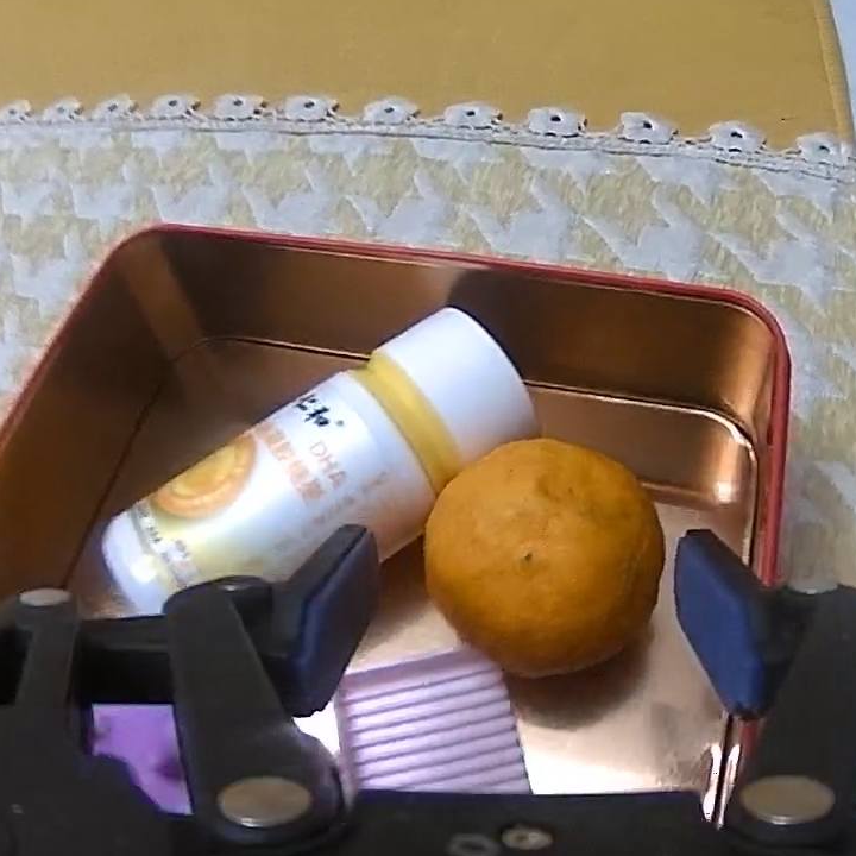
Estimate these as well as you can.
How far from the camera would you say the orange at 545,551 is (mm)? 173 millimetres
Quick one: is the orange at 545,551 under 30 millimetres wide? nope
